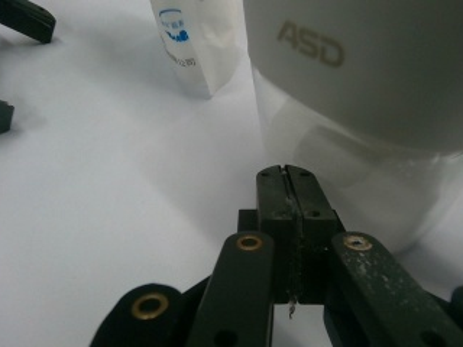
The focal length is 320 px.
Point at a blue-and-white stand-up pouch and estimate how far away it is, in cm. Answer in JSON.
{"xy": [191, 44], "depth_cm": 16.2}
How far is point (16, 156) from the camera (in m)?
0.17
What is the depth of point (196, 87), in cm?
18.7
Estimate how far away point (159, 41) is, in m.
0.23
